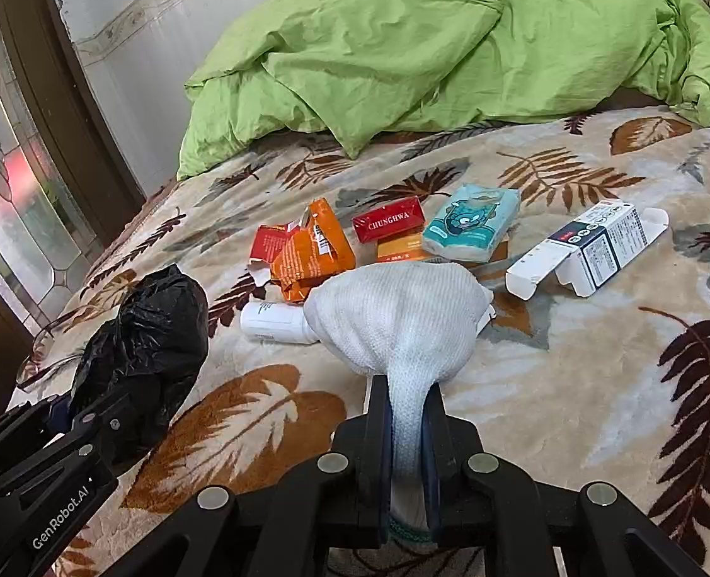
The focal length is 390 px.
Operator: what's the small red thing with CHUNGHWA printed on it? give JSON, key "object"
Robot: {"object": "box"}
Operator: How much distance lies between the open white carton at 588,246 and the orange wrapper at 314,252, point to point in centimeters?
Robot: 19.5 cm
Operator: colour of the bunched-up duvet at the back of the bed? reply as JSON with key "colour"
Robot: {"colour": "green"}
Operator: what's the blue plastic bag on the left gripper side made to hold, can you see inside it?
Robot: The bag is black, not blue; contents not visible.
